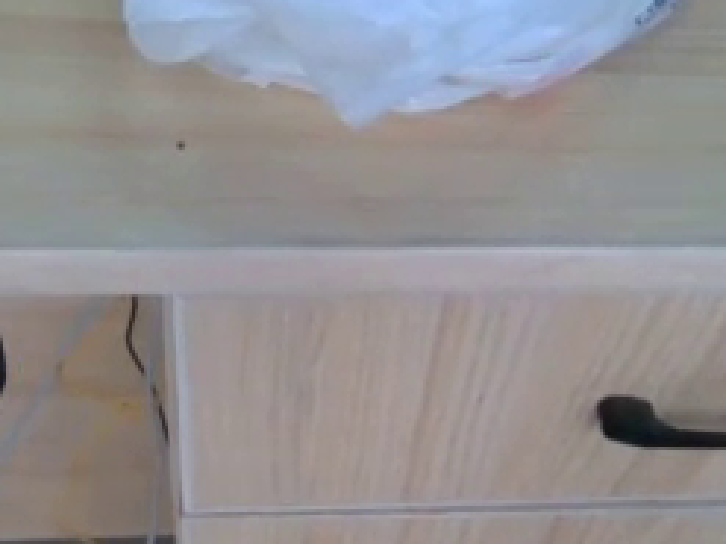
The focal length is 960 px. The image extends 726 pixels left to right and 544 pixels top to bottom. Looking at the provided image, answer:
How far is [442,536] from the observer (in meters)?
0.412

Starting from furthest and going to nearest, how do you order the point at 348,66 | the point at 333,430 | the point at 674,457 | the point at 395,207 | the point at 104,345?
1. the point at 104,345
2. the point at 674,457
3. the point at 333,430
4. the point at 395,207
5. the point at 348,66

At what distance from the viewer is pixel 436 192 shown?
328mm

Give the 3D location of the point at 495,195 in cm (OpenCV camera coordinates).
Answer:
(4.3, -2.5, 32.9)

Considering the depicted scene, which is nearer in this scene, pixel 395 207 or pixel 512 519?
pixel 395 207

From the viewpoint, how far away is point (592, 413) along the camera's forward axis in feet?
1.219

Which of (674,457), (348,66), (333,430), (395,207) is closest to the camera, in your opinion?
(348,66)

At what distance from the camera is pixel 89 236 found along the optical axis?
0.292 metres

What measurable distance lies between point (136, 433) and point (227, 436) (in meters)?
0.743

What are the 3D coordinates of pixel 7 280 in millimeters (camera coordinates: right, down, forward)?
(-107, 3, 286)

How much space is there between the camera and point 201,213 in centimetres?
30.7

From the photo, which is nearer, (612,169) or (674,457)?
(612,169)

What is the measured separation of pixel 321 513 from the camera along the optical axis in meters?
0.389

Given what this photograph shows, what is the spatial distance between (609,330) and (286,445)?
0.125 meters

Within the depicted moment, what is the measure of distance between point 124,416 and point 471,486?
716 millimetres

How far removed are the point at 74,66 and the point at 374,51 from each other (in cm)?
13.5

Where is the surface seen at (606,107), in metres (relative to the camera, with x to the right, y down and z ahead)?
(0.090, -0.060, 0.376)

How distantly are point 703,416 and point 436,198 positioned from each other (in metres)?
0.147

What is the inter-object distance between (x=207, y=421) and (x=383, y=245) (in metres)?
0.105

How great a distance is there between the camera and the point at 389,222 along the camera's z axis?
0.313m

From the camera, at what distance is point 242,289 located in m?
0.299

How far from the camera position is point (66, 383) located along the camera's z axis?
991 millimetres
